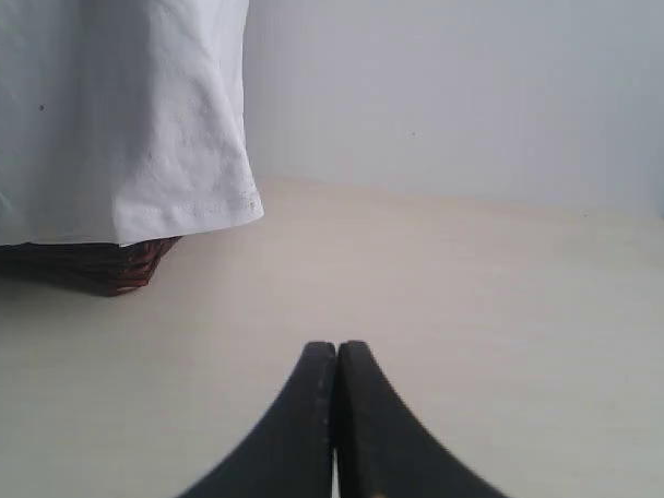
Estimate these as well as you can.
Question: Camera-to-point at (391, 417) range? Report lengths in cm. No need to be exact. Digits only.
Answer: 9

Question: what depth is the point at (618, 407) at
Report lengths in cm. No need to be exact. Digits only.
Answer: 38

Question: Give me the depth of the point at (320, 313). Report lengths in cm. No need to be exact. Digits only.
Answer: 42

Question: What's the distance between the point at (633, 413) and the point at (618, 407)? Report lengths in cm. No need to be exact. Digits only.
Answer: 1

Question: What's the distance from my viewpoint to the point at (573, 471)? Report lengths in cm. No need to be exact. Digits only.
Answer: 33

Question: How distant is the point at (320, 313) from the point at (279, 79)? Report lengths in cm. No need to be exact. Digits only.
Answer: 33

